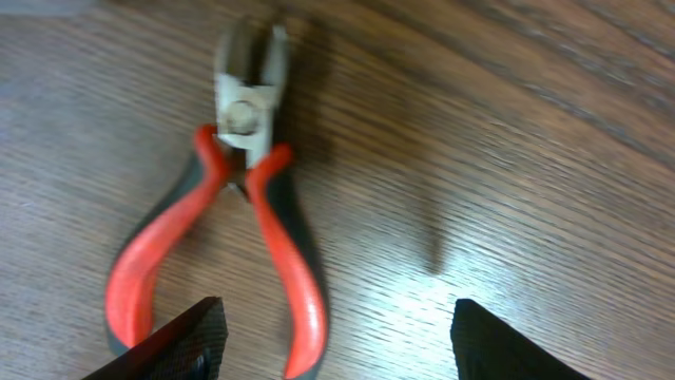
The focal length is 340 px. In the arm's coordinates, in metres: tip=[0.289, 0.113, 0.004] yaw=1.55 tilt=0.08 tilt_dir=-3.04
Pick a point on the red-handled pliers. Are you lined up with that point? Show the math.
Red-handled pliers: at (247, 101)
Spot straight below the gripper: (334, 281)
Offset right in the picture ≈ -0.020 m
Offset up in the picture ≈ 0.057 m
Picture right, in the arm's axes = (cos(yaw), sin(yaw)) = (cos(1.55), sin(1.55)) = (0.021, 1.000)
Picture up, in the arm's axes = (-sin(yaw), cos(yaw)) = (-1.000, 0.021)
Move = offset right * picture right + offset up * picture up = -0.020 * (0.021, 1.000) + 0.057 * (-1.000, 0.021) = (-0.057, -0.019) m
Target = tip + move = (0.289, 0.113) + (-0.057, -0.019) = (0.232, 0.094) m
Length of the move = sqrt((-0.057)^2 + (-0.019)^2) = 0.060 m
Lined up (within 0.02 m)? 0.060 >= 0.02, so no
